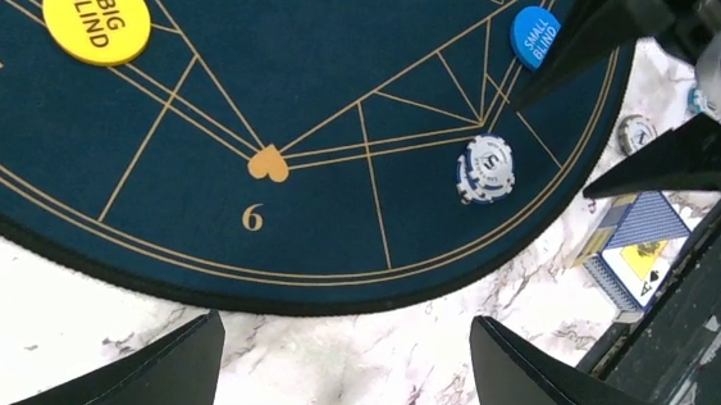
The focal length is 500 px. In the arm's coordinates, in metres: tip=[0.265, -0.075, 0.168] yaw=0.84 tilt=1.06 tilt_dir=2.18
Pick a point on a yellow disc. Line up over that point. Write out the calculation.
Yellow disc: pixel (97, 16)
Where the gripper would land: (256, 331)
Gap right in the image ≈ -0.092 m
Gap up in the image ≈ 0.165 m
Image right, in the arm's axes = (cos(yaw), sin(yaw)) = (cos(0.84), sin(0.84)) = (0.667, 0.745)
Image up, in the arm's axes = (-sin(yaw), cos(yaw)) = (-0.745, 0.667)
Move = gap right · image right + gap up · image up = -0.092 · (0.667, 0.745) + 0.165 · (-0.745, 0.667) = (-0.184, 0.042) m
Goal = tip + move = (0.265, -0.075) + (-0.184, 0.042) = (0.081, -0.033) m
Distance to move = √((-0.184)² + 0.042²) = 0.189 m
Lined up to begin with (within 0.02 m)? 0.189 ≥ 0.02, so no
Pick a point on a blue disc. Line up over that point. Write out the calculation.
Blue disc: pixel (535, 28)
Where the gripper would land: (256, 331)
Gap right in the image ≈ 0.201 m
Gap up in the image ≈ 0.228 m
Image right, in the arm's axes = (cos(yaw), sin(yaw)) = (cos(0.84), sin(0.84)) = (0.667, 0.745)
Image up, in the arm's axes = (-sin(yaw), cos(yaw)) = (-0.745, 0.667)
Move = gap right · image right + gap up · image up = 0.201 · (0.667, 0.745) + 0.228 · (-0.745, 0.667) = (-0.036, 0.302) m
Goal = tip + move = (0.265, -0.075) + (-0.036, 0.302) = (0.229, 0.227) m
Distance to move = √((-0.036)² + 0.302²) = 0.304 m
Lined up to begin with (within 0.02 m)? 0.304 ≥ 0.02, so no
